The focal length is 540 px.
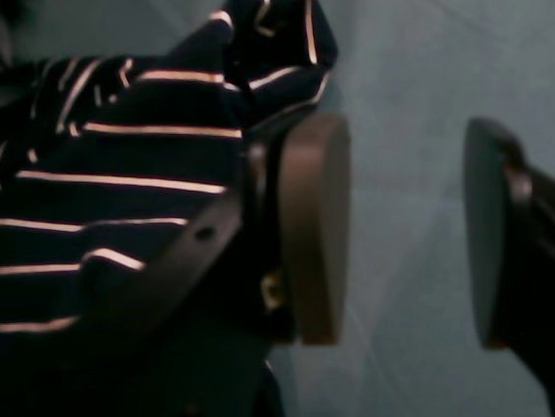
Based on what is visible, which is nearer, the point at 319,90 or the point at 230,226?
the point at 230,226

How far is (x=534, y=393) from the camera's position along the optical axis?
0.212 m

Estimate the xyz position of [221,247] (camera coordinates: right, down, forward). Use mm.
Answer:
(-7, 5, 81)

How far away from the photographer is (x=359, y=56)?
0.968 ft

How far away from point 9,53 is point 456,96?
32.3 centimetres

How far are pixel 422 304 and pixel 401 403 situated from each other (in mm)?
44

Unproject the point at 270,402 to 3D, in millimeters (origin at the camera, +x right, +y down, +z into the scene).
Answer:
(-1, 91, 266)

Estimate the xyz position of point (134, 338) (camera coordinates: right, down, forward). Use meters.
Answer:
(-0.015, 0.015, 0.067)

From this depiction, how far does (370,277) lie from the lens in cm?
26.0

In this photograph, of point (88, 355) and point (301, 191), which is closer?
point (88, 355)

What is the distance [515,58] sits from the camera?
250 millimetres

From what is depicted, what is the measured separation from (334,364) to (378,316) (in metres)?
0.031

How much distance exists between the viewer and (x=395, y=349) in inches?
9.69

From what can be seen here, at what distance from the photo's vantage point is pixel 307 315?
94 millimetres

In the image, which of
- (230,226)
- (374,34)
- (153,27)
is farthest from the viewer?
(153,27)

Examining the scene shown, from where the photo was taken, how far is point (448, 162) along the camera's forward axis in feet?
0.836

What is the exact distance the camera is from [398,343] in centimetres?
24.6

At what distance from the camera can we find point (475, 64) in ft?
0.853

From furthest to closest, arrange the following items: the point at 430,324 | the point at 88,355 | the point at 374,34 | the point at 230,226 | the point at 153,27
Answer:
1. the point at 153,27
2. the point at 374,34
3. the point at 430,324
4. the point at 230,226
5. the point at 88,355

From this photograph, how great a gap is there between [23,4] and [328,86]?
10.95 inches

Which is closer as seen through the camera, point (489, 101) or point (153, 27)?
point (489, 101)

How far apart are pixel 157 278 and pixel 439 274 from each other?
191 mm

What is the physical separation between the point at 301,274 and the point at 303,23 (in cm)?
22.3
